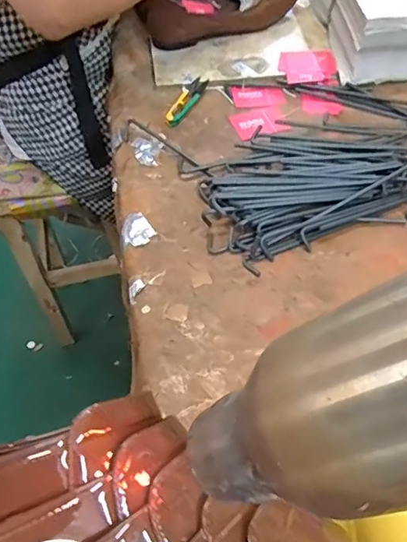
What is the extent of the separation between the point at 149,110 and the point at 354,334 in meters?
0.67

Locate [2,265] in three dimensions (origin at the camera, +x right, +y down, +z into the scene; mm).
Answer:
(-565, -4, 1438)

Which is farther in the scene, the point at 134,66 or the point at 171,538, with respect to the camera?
the point at 134,66

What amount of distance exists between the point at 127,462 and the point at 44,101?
726 millimetres

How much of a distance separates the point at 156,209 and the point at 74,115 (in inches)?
11.48

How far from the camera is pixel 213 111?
72.8cm

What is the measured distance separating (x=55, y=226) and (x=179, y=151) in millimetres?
846

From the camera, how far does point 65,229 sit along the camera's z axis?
4.839 feet

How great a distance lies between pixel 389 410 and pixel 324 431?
0.060 ft

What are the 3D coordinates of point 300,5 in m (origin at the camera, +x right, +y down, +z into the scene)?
(0.167, -0.439, 0.878)

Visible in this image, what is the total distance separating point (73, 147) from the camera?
0.86m

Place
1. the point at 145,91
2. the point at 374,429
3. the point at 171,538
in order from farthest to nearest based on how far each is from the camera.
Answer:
the point at 145,91
the point at 171,538
the point at 374,429

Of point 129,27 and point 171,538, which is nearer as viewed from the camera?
point 171,538

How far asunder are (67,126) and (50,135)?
0.103 ft

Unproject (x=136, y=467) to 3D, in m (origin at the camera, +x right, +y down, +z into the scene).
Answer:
(-0.029, 0.087, 0.205)

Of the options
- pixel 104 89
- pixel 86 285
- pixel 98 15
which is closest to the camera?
pixel 98 15

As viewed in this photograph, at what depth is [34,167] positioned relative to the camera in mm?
943

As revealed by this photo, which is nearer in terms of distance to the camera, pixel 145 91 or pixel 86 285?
pixel 145 91

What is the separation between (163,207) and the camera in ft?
2.09

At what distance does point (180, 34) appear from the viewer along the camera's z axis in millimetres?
811

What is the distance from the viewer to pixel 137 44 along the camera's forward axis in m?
0.82

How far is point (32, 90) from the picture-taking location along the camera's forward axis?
80.5 centimetres

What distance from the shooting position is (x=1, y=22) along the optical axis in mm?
739
